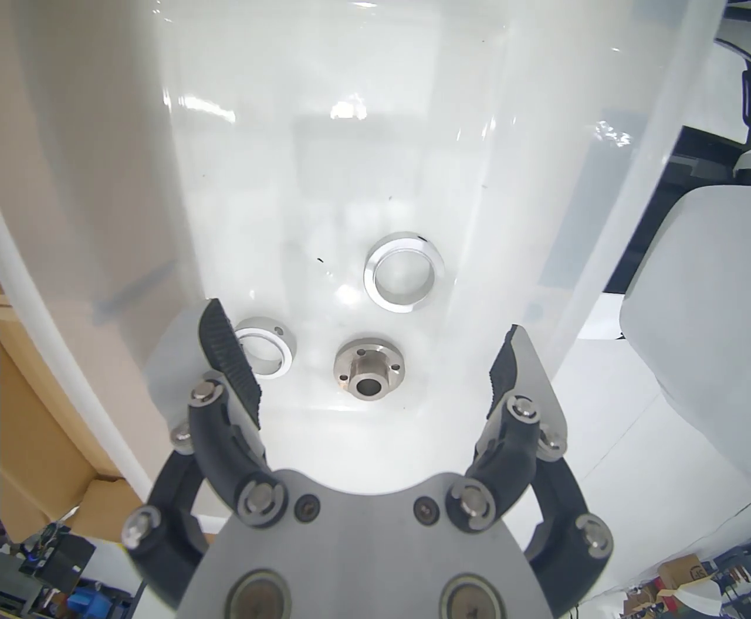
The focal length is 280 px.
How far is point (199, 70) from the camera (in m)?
0.130
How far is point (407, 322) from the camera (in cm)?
20.6
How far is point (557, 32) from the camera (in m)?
0.121
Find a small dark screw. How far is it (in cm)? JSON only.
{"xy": [426, 510], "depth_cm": 5.8}
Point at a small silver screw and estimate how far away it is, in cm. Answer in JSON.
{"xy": [473, 503], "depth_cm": 5.6}
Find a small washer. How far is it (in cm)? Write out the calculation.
Pixel: (261, 327)
Endpoints: (256, 317), (283, 374)
Span in pixels = sqrt((283 - 256)^2 + (374 - 317)^2) = 63 px
Physical span ≈ 4.9 cm
Depth = focal length * physical span / span in pixels = 280 * 4.9 / 63 = 21.8 cm
